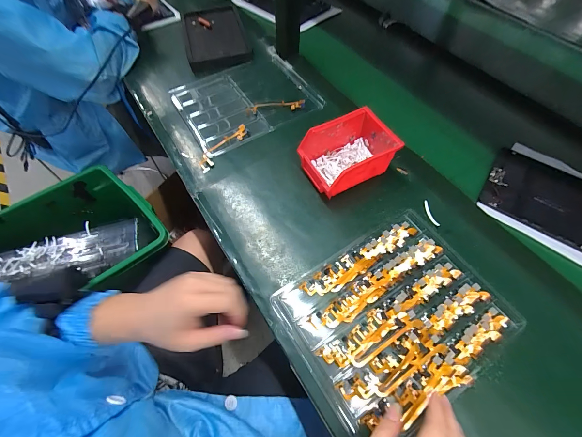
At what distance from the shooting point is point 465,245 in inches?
17.67

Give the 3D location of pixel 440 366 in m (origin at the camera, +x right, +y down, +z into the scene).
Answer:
(0.184, 0.182, 0.340)

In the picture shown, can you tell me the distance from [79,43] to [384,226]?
758 millimetres

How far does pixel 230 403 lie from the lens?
441 mm

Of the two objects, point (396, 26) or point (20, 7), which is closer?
point (20, 7)

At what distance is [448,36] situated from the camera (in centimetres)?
102.2

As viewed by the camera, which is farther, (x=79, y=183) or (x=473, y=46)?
(x=473, y=46)

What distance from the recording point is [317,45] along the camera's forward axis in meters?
0.849

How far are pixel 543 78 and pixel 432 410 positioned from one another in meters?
1.174

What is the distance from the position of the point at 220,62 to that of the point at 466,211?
2.097ft

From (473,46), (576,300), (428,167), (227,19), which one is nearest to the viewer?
(576,300)

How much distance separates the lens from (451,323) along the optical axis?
1.219ft

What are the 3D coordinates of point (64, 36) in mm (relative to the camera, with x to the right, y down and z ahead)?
(-498, -400, 609)

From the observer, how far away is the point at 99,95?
0.674 metres

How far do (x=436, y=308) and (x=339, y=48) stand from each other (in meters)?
0.802

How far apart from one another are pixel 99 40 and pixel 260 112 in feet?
1.434

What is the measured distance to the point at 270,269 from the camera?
41.7 cm

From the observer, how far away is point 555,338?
1.224 feet

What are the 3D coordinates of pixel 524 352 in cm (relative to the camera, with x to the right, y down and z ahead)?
(30.9, 17.8, 36.7)

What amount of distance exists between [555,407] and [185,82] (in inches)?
33.43

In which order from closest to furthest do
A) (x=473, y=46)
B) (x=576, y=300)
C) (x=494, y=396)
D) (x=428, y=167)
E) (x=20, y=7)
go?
1. (x=494, y=396)
2. (x=576, y=300)
3. (x=428, y=167)
4. (x=20, y=7)
5. (x=473, y=46)

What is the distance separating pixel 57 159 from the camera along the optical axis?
969mm

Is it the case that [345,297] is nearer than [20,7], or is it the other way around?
[345,297]
